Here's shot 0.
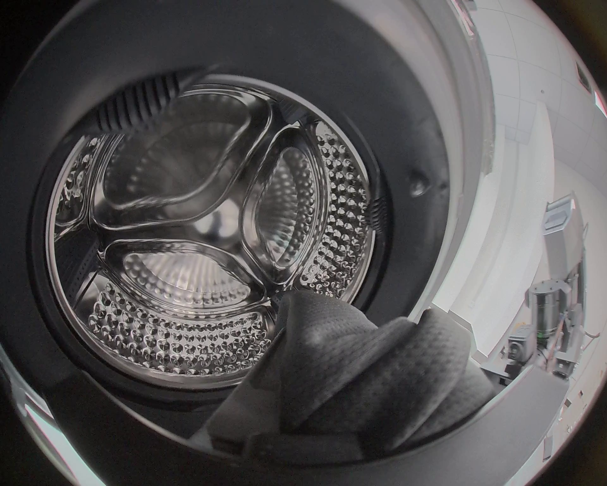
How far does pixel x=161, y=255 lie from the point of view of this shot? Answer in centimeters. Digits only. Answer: 25.7
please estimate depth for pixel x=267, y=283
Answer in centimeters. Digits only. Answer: 39.1
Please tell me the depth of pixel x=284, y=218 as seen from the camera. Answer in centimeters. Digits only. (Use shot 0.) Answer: 37.5
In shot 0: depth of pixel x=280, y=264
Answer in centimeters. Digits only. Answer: 40.4
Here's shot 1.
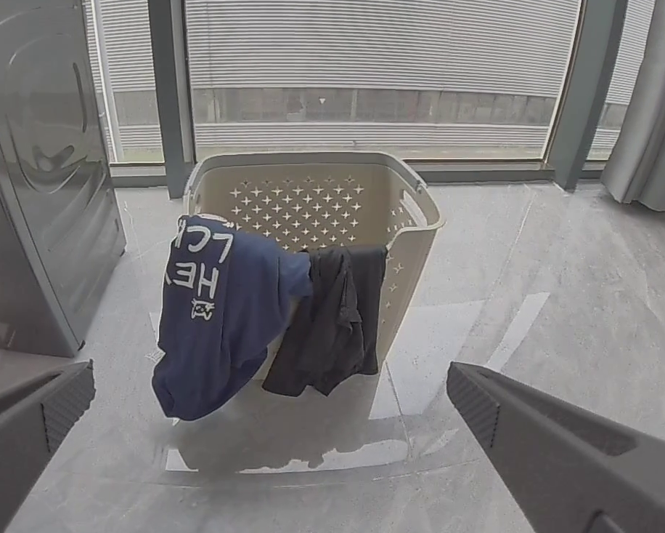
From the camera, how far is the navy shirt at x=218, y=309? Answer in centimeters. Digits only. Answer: 46.6
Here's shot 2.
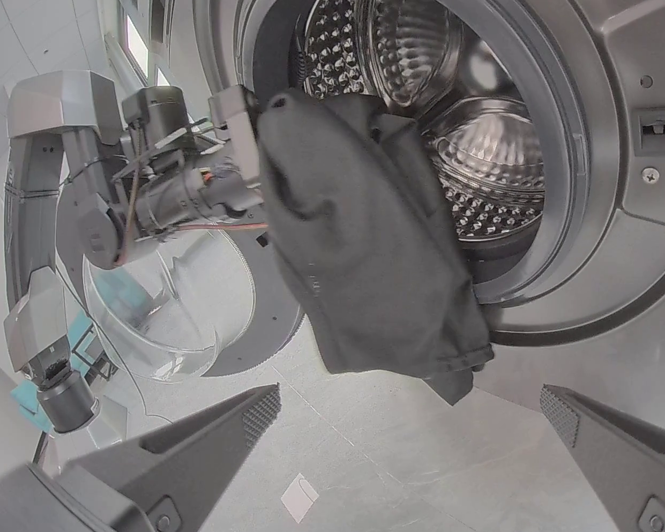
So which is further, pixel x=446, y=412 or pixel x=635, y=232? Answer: pixel x=446, y=412
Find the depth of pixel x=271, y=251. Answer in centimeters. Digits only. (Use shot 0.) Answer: 38.2
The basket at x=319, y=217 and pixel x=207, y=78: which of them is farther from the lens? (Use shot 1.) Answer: pixel x=207, y=78
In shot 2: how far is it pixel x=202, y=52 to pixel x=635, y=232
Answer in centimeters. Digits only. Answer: 40.9
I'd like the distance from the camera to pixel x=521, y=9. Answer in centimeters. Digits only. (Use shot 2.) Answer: 6.5
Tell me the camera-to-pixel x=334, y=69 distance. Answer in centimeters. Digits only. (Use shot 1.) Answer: 112.6
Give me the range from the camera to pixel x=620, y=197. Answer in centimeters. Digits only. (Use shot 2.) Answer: 8.5
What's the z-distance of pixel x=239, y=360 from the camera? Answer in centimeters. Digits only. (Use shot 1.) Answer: 53.7
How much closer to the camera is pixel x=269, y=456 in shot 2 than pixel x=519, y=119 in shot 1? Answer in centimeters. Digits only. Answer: 73.6
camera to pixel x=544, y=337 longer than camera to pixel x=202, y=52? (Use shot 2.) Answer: No.
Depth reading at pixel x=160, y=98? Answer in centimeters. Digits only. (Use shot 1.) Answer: 91.9
